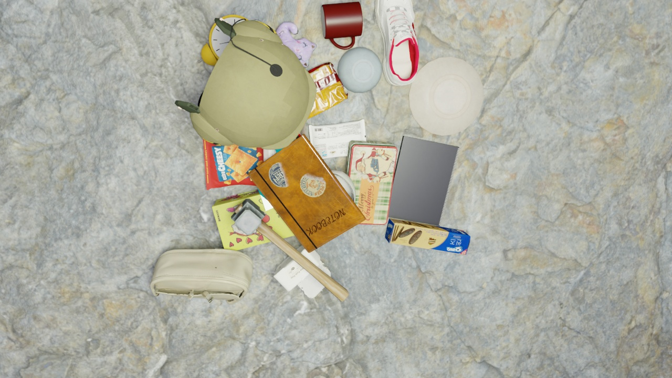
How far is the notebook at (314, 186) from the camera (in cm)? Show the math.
Edges: (276, 153), (336, 237)
Actual size ≈ 23.2 cm
Size in pixels = √((336 − 276)² + (237 − 153)²) = 103 px
Focal length ≈ 480 px
Depth = focal length × actual size / size in pixels = 480 × 23.2 / 103 = 108.1 cm
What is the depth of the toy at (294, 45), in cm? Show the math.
Edges: (280, 24), (310, 56)
Actual size ≈ 10.0 cm
Size in pixels = √((310 − 280)² + (56 − 24)²) = 44 px
Depth = focal length × actual size / size in pixels = 480 × 10.0 / 44 = 109.1 cm
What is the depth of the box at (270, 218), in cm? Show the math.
Edges: (221, 241), (286, 224)
Actual size ≈ 16.0 cm
Size in pixels = √((286 − 221)² + (241 − 224)²) = 67 px
Depth = focal length × actual size / size in pixels = 480 × 16.0 / 67 = 114.6 cm
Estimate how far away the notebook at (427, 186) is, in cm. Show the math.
Edges: (430, 140), (414, 221)
Actual size ≈ 20.7 cm
Size in pixels = √((430 − 414)² + (221 − 140)²) = 83 px
Depth = focal length × actual size / size in pixels = 480 × 20.7 / 83 = 119.7 cm
